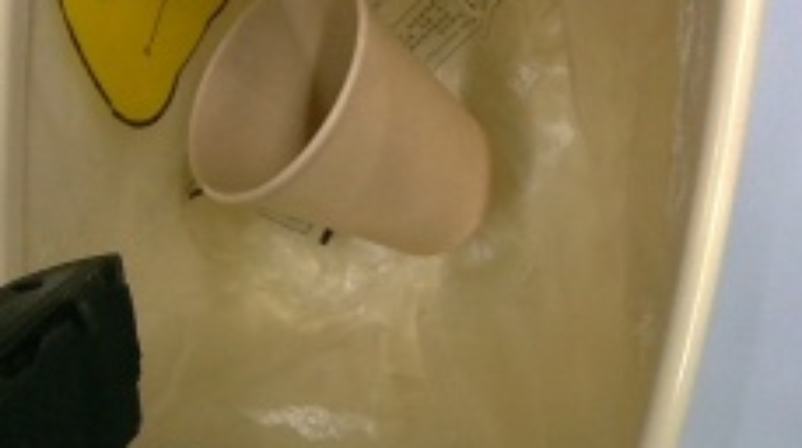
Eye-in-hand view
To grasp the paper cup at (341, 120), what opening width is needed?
about 6.3 cm
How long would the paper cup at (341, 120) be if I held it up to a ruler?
about 9.5 cm
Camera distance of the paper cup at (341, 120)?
about 19.7 cm
